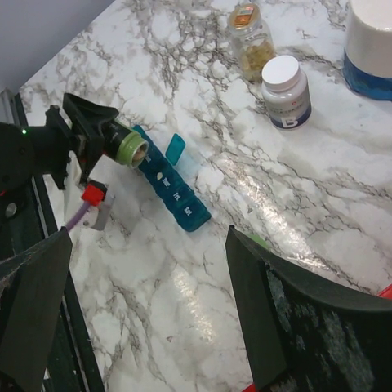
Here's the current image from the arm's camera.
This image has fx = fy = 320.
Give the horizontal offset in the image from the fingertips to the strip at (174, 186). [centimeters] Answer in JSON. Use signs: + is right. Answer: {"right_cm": 2.6}
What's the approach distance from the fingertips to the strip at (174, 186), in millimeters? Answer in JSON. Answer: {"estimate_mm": 207}
